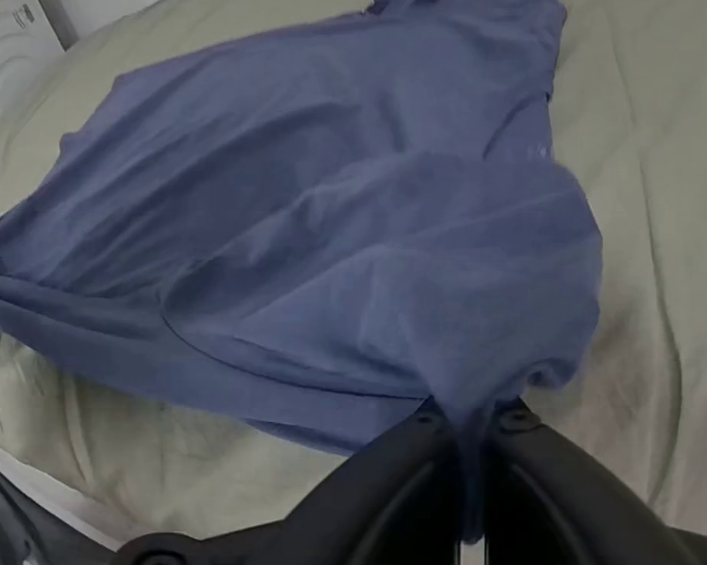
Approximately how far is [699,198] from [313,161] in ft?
0.81

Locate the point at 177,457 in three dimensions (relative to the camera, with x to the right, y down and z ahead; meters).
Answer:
(-0.104, 0.100, 0.232)

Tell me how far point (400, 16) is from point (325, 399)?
35.3 centimetres

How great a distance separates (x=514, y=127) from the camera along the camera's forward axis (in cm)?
25.3

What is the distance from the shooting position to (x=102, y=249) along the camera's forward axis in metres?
0.30

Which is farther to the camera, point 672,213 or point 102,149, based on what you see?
point 102,149

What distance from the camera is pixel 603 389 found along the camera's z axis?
164 millimetres

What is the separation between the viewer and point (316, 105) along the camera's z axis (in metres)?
0.31

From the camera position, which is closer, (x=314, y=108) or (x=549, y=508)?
(x=549, y=508)

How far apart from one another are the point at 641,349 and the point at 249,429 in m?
0.19

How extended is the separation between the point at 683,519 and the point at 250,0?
881 mm

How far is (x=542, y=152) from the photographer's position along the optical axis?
0.24 m

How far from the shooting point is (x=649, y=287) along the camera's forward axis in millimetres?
176

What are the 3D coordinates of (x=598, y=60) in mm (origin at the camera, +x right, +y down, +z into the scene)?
(190, -177, 277)

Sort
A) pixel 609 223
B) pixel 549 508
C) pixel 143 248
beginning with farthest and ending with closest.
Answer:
pixel 143 248 → pixel 609 223 → pixel 549 508

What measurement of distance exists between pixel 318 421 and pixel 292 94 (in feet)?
0.85

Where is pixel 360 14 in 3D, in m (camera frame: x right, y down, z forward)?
(-0.006, -0.273, 0.398)

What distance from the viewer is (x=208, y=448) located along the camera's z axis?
8.96 inches

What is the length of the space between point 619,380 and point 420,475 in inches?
5.11

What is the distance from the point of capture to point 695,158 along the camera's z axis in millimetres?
200

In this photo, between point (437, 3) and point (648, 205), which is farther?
point (437, 3)

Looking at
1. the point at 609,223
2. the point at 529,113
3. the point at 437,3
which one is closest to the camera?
the point at 609,223

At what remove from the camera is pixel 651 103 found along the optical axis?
23.4 cm
